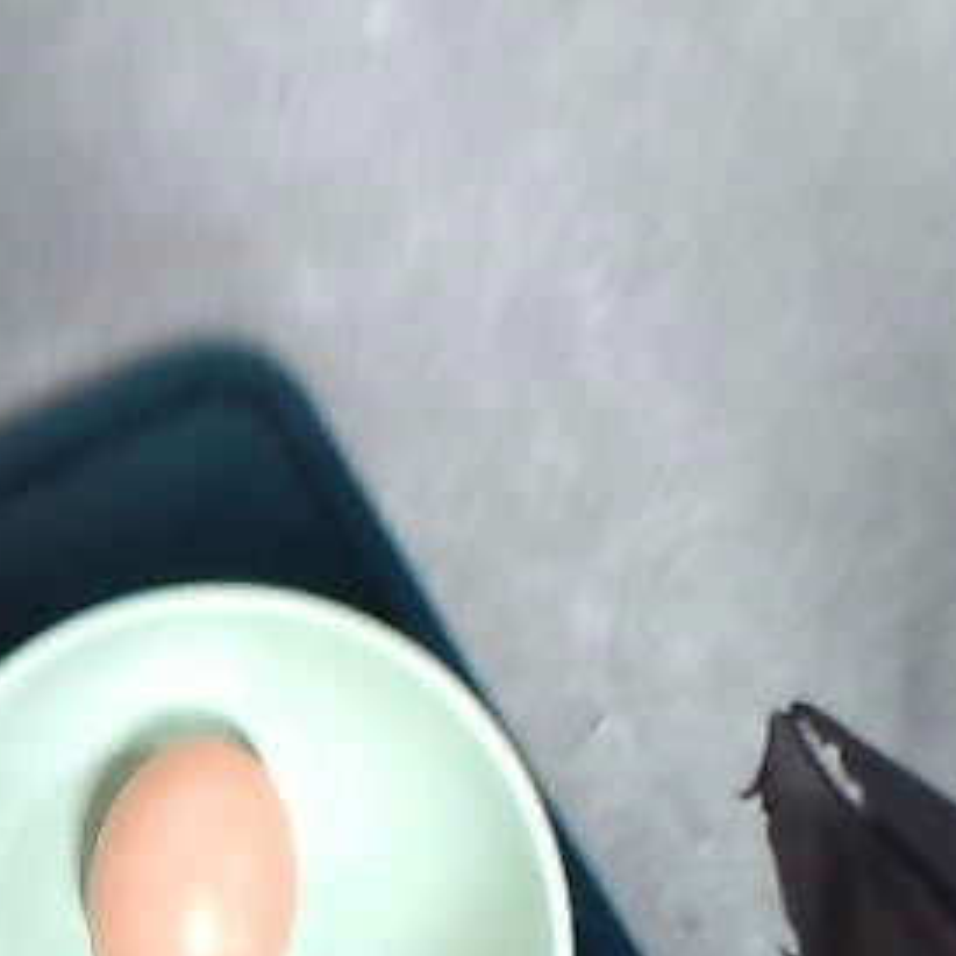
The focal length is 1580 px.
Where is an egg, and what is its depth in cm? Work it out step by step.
Position in the image: (190, 870)
Edge pixels: (88, 889), (294, 889)
Size in pixels = 294 − 88 = 206 px
Actual size ≈ 4.5 cm
Distance from the camera = focal length × actual size / size in pixels = 1580 × 4.5 / 206 = 34.5 cm
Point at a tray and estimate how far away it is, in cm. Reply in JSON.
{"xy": [183, 469], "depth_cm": 40.1}
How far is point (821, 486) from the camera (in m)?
0.43
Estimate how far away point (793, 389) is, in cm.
44.6
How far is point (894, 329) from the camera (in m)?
0.46
